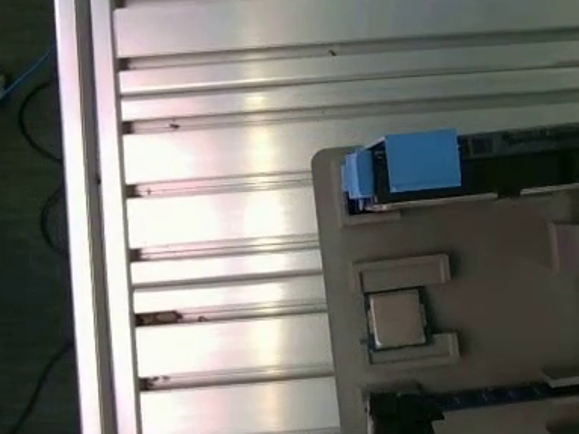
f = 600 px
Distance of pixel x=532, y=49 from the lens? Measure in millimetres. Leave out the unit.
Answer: 358
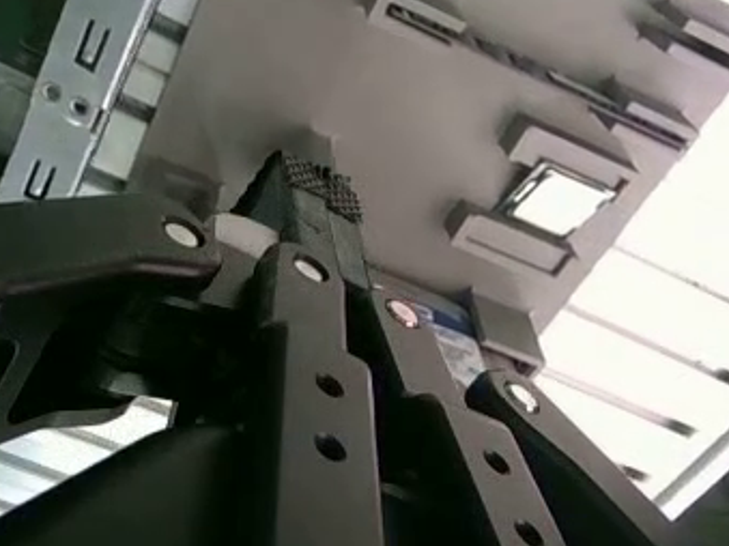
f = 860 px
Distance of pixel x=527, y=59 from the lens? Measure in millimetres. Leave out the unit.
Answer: 359
